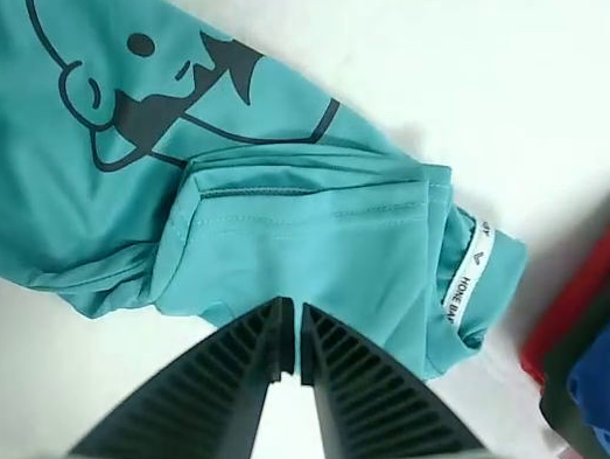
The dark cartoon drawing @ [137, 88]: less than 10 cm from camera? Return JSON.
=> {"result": false}
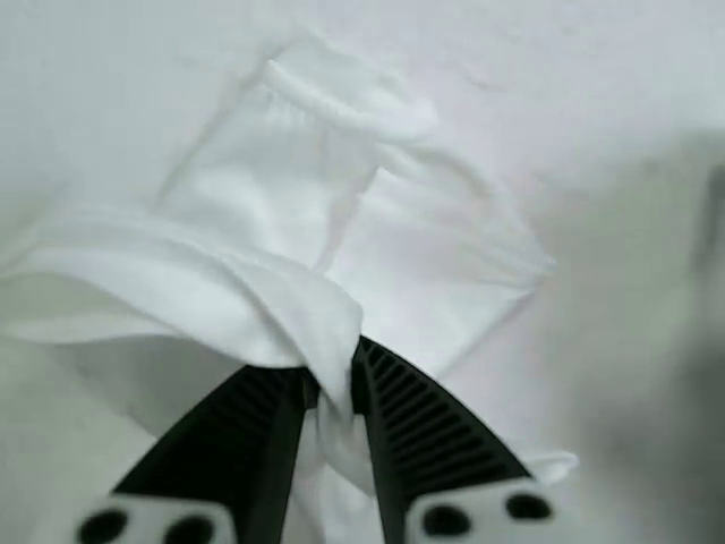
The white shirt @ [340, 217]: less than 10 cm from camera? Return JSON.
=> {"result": false}
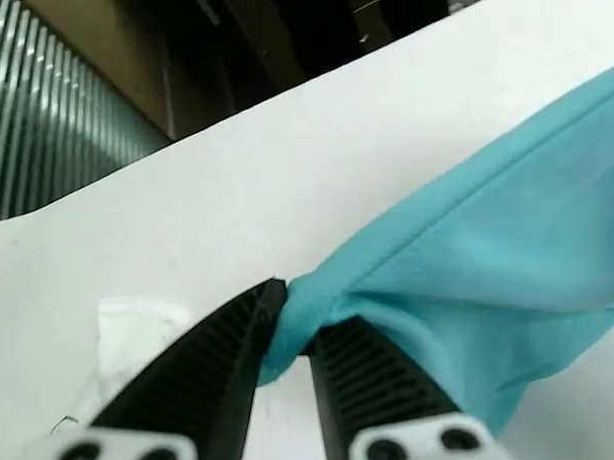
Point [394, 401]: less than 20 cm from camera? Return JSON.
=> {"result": true}
